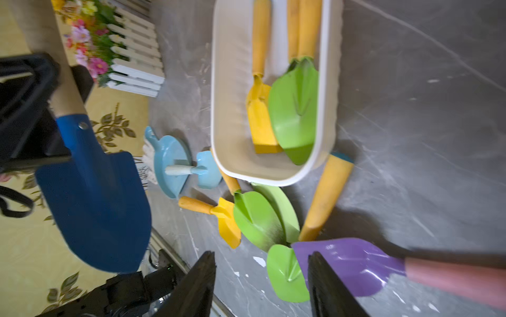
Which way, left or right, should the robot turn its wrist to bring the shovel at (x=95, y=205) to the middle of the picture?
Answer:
left
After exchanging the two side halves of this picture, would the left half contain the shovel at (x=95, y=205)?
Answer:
no
